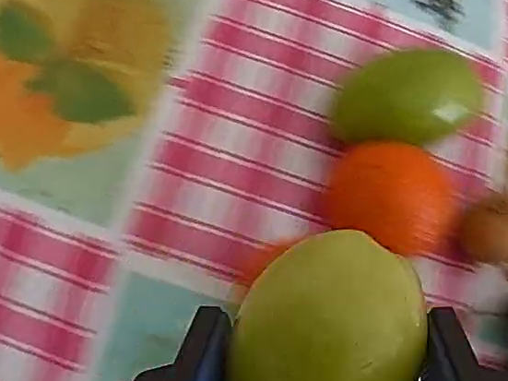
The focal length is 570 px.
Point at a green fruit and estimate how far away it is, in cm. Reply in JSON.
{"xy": [326, 349], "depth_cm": 9.8}
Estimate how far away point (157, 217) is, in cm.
18.0
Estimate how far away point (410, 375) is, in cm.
10.5
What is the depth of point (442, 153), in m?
0.22
